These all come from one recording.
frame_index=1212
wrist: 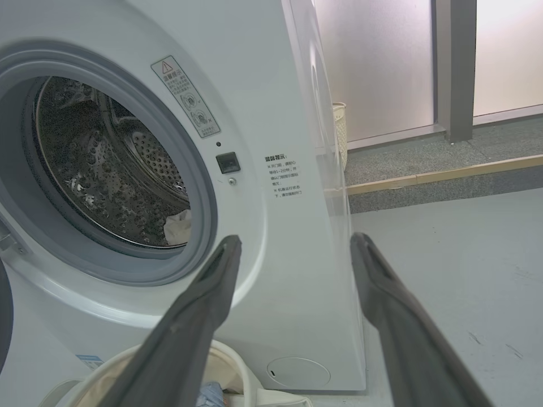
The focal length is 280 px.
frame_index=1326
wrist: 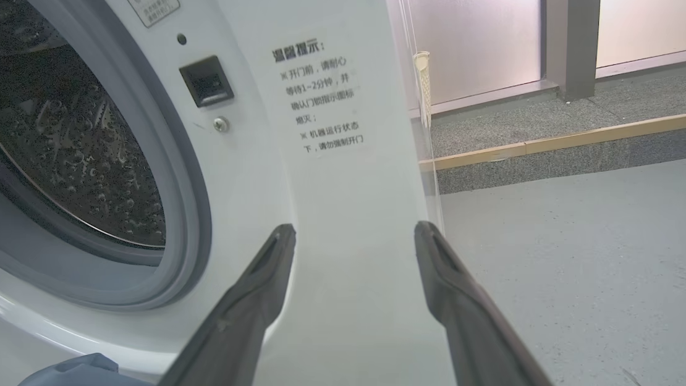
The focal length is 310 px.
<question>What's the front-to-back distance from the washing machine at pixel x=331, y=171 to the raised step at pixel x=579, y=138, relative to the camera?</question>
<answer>22.0 inches</answer>
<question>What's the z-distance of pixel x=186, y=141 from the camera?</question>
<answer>7.3 inches</answer>
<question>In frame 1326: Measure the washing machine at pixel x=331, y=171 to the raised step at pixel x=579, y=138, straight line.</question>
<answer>32.0 inches</answer>
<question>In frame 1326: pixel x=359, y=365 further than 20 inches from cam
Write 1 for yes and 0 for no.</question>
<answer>0</answer>
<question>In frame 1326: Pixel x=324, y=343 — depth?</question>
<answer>9.1 inches</answer>
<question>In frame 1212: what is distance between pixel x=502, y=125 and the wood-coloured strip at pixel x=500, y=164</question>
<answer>13.0 inches</answer>
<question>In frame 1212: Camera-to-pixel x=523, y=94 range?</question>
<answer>38.4 inches</answer>
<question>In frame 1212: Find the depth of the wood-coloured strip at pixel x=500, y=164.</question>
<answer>32.3 inches</answer>
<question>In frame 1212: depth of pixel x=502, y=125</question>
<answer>40.1 inches</answer>
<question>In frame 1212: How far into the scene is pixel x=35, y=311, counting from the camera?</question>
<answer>21.3 inches</answer>
